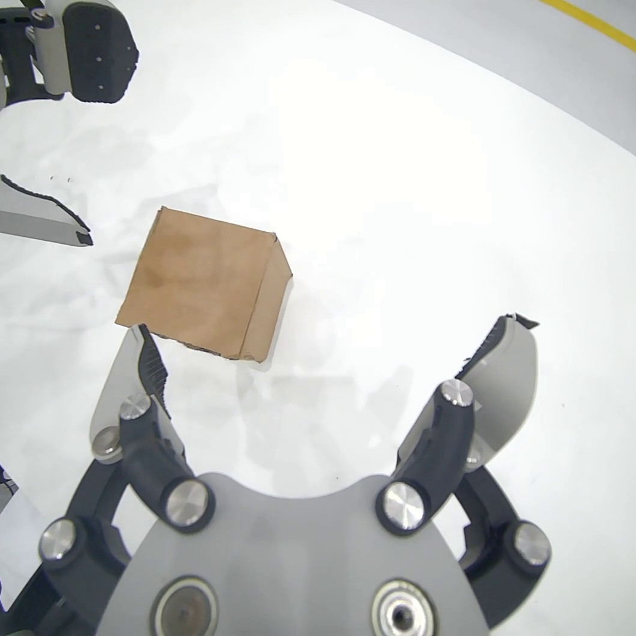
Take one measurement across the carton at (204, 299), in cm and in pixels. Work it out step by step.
True size ≈ 8.0 cm
Edges: (191, 348), (226, 222)
Apparent size = √((226 - 191)² + (348 - 222)²) = 131 px
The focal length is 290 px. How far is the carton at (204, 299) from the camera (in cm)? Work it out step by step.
Distance = focal length · true size / apparent size = 290 · 8.0 / 131 = 17.7 cm
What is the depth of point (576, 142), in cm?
25.5
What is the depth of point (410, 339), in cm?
23.7
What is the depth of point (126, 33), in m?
0.15
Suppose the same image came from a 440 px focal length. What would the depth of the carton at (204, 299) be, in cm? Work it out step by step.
Distance = focal length · true size / apparent size = 440 · 8.0 / 131 = 26.9 cm
